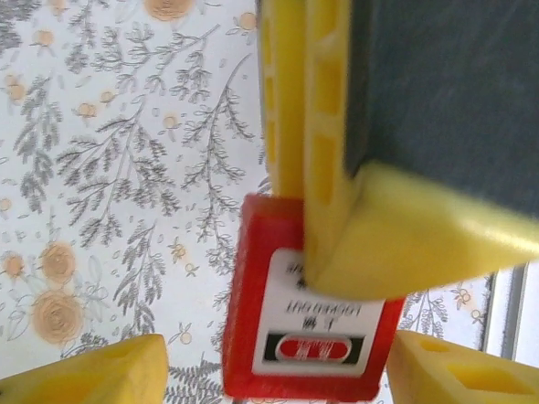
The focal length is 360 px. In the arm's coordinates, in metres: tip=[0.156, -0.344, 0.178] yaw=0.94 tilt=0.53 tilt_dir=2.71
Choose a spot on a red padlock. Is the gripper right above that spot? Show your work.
Red padlock: at (296, 343)
Where the gripper would land: (274, 350)
Error right in the picture ≈ 0.006 m
Error up in the picture ≈ 0.007 m
Picture right, in the arm's axes = (cos(yaw), sin(yaw)) = (cos(0.94), sin(0.94)) = (0.590, 0.808)
Picture up, in the arm's axes = (-sin(yaw), cos(yaw)) = (-0.808, 0.590)
Move = error right * picture right + error up * picture up = 0.006 * (0.590, 0.808) + 0.007 * (-0.808, 0.590) = (-0.002, 0.009) m
Target = tip + move = (0.156, -0.344) + (-0.002, 0.009) = (0.154, -0.335) m
Distance to move = sqrt((-0.002)^2 + 0.009^2) = 0.009 m
Lined up (within 0.02 m)? 0.009 < 0.02, so yes
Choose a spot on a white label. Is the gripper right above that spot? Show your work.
White label: at (312, 334)
Where the gripper would land: (274, 350)
Error right in the picture ≈ 0.010 m
Error up in the picture ≈ 0.008 m
Picture right, in the arm's axes = (cos(yaw), sin(yaw)) = (cos(0.94), sin(0.94)) = (0.590, 0.808)
Picture up, in the arm's axes = (-sin(yaw), cos(yaw)) = (-0.808, 0.590)
Move = error right * picture right + error up * picture up = 0.010 * (0.590, 0.808) + 0.008 * (-0.808, 0.590) = (-0.001, 0.013) m
Target = tip + move = (0.156, -0.344) + (-0.001, 0.013) = (0.155, -0.331) m
Distance to move = sqrt((-0.001)^2 + 0.013^2) = 0.013 m
Lined up (within 0.02 m)? 0.013 < 0.02, so yes
